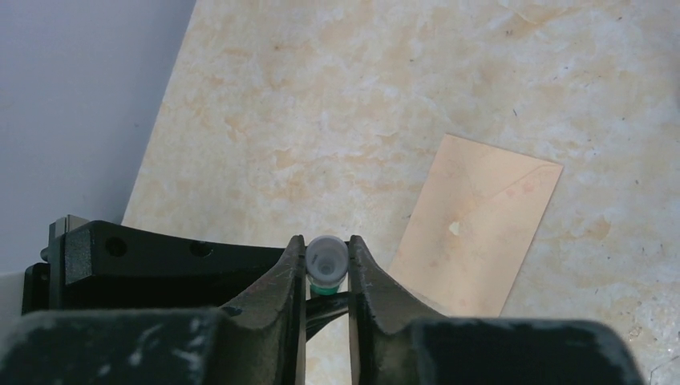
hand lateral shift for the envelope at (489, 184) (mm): right by 148
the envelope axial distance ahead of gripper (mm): 141
